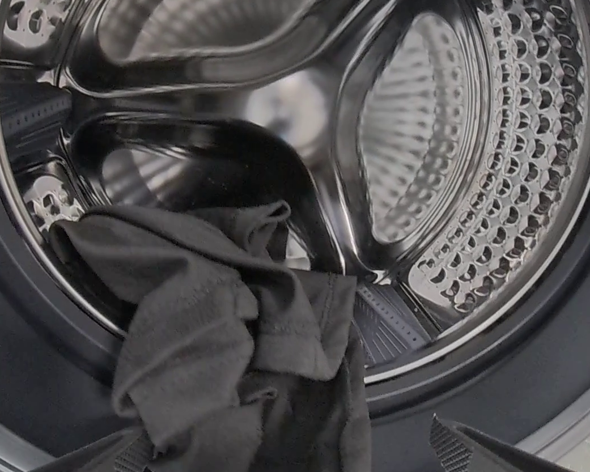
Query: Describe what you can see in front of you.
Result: You are looking into the open metal drum of a washing machine or dryer, with shiny perforated walls and a dark rim. A crumpled dark grey cloth hangs out over the lower edge of the opening. The tips of two dark, ridged gripper fingers show at the bottom of the picture.
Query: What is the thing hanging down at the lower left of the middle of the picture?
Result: A dark grey piece of cloth
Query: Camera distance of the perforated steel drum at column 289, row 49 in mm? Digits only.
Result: 265
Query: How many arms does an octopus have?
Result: An octopus has eight arms.
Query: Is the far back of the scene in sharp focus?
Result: No, the metal at the back looks soft and blurry.
